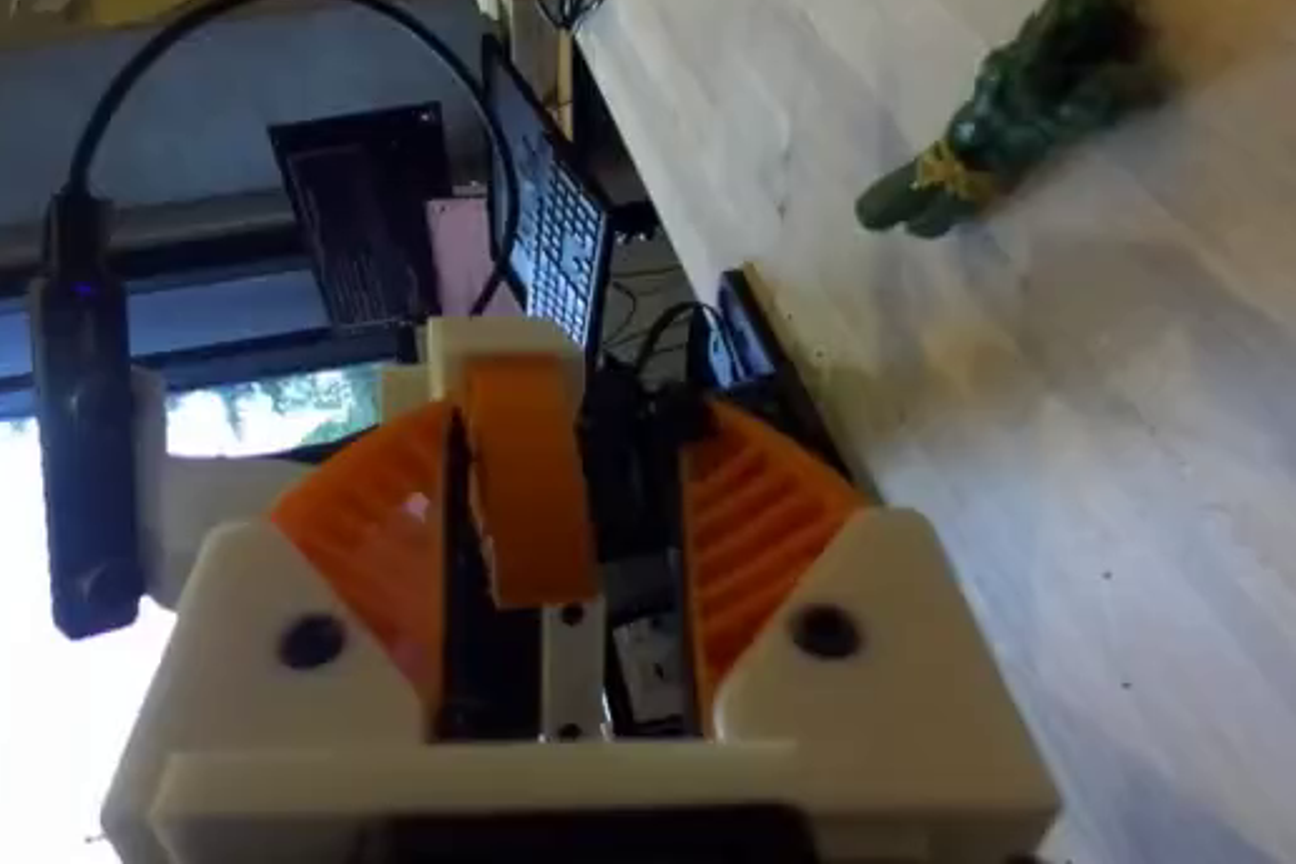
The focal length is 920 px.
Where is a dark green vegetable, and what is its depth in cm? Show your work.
Pixel: (1010, 99)
Edges: (854, 204), (1140, 22)
Size in the image = sqrt((1140 - 854)**2 + (204 - 22)**2) = 339 px
Physical size ~ 9.4 cm
Distance = focal length * physical size / size in the image = 920 * 9.4 / 339 = 25.5 cm
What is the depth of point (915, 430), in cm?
35.4
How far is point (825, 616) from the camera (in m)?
0.134
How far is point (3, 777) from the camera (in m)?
3.076
